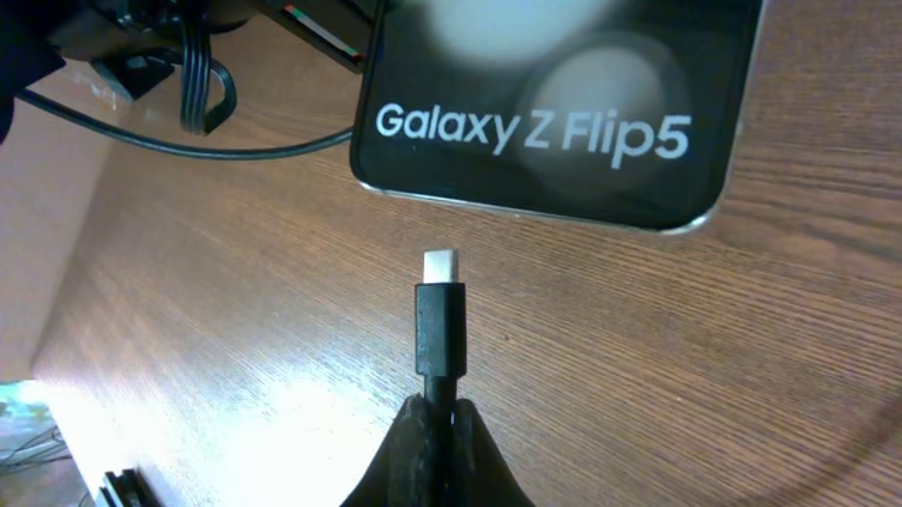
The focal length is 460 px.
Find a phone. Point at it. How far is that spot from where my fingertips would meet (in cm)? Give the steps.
Where the fingertips would meet: at (445, 419), depth ≈ 9.5 cm
Phone: at (550, 107), depth ≈ 8.3 cm
Ahead = object depth - fingertip depth = 8.3 - 9.5 = -1.2 cm
Right of the fingertips ≈ 1.9 cm
Down from the fingertips ≈ -6.1 cm
Total distance = sqrt(ahead^2 + right^2 + down^2) = sqrt((-1.2)^2 + 1.9^2 + (-6.1)^2) = 6.5 cm
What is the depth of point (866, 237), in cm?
16.1
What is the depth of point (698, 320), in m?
0.18
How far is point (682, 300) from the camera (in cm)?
18.9
